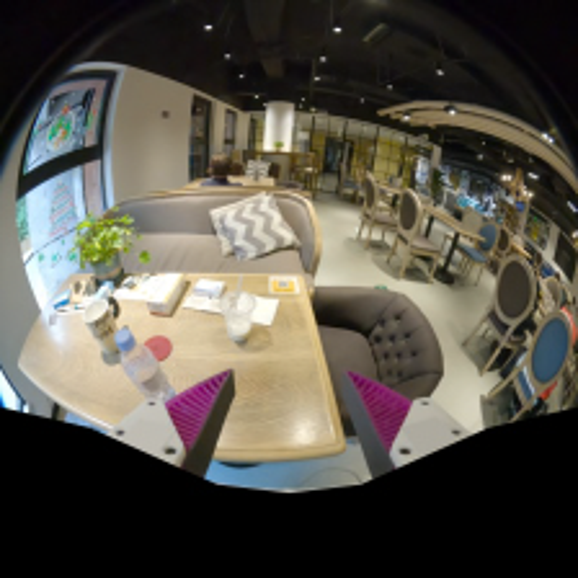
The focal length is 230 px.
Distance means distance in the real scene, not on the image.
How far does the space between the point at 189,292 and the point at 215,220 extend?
0.94 m

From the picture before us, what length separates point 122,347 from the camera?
26.2 cm

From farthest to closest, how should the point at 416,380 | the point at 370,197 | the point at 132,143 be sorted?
the point at 370,197 → the point at 132,143 → the point at 416,380

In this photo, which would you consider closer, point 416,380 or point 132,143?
point 416,380

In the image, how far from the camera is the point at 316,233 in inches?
48.75

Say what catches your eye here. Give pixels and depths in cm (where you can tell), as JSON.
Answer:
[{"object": "grey armchair", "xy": [383, 331], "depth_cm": 88.6}, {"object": "wooden table", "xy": [259, 375], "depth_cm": 48.5}, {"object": "clear plastic water bottle", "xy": [138, 365]}, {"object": "potted green plant", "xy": [104, 249], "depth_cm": 60.0}, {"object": "pale cup", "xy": [241, 316], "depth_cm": 50.4}, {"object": "zigzag cushion", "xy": [254, 228], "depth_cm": 136.1}]

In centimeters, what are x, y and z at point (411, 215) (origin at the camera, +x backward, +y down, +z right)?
(-201.5, -75.2, 125.9)

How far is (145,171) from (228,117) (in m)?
3.80

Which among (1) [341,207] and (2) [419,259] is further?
(1) [341,207]

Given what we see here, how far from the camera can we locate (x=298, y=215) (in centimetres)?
148.0

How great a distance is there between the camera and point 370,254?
111.68 inches

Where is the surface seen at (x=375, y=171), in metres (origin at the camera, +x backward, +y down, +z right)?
(-5.582, -3.372, 2.466)

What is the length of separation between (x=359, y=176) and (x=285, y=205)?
5202 mm

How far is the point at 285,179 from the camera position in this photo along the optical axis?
14.631 ft

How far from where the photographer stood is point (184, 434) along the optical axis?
72 mm

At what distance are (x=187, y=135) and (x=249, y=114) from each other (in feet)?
10.42

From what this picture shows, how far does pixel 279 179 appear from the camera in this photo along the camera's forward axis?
4.33m

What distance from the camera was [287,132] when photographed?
429.5cm
